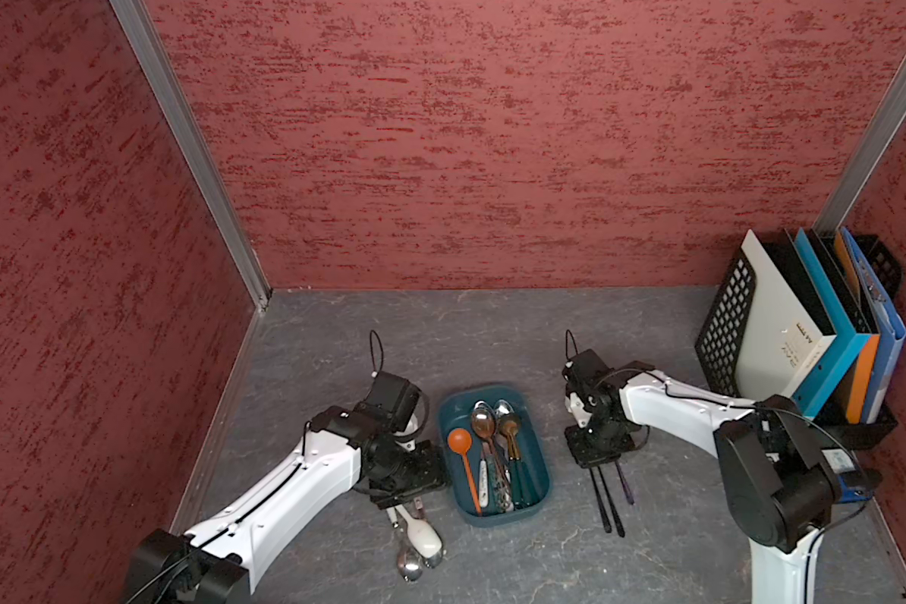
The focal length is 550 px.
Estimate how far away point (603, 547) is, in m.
0.881
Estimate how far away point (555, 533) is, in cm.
89.3
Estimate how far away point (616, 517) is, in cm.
90.7
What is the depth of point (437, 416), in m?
0.956
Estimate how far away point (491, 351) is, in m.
1.134
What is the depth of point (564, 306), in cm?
121.9
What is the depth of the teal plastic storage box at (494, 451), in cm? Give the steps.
Actual size ≈ 23.8 cm
Edge pixels: (479, 383), (508, 519)
Apparent size = √((508 − 479)² + (519 − 383)²) = 139 px
Distance from the camera = focal length × actual size / apparent size = 550 × 23.8 / 139 = 94.2 cm
